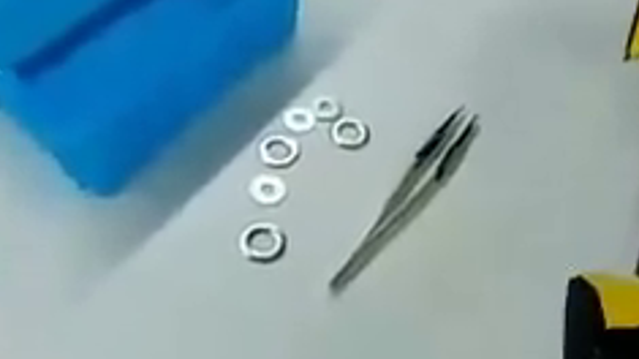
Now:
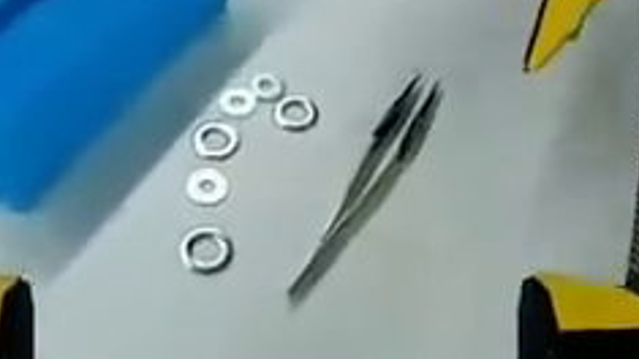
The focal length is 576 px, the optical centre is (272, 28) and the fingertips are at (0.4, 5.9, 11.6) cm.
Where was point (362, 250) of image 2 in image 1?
[400, 254]
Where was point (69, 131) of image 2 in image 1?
[152, 133]
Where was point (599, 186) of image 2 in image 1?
[612, 222]
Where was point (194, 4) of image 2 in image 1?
[265, 30]
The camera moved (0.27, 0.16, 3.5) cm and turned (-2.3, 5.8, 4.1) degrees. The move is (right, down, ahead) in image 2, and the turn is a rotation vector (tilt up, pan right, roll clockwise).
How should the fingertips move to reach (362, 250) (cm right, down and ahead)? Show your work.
In image 1: (400, 254)
Lens distortion: too large to triangulate
Estimated depth: about 19.9 cm
Right of the camera: about 3.3 cm
Down from the camera: about 8.1 cm
From the fingertips = (right, down, depth) - fingertips = (3.3, 8.1, 19.9) - (0.4, 5.9, 11.6) = (2.9, 2.2, 8.3) cm
Between the fingers? no
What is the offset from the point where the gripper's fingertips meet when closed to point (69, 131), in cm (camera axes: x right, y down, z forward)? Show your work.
In image 1: (152, 133)
Lens distortion: too large to triangulate
Estimated depth: about 21.3 cm
Right of the camera: about -7.9 cm
Down from the camera: about 4.0 cm
From the fingertips = (right, down, depth) - fingertips = (-7.9, 4.0, 21.3) - (0.4, 5.9, 11.6) = (-8.3, -1.9, 9.7) cm
Between the fingers? no
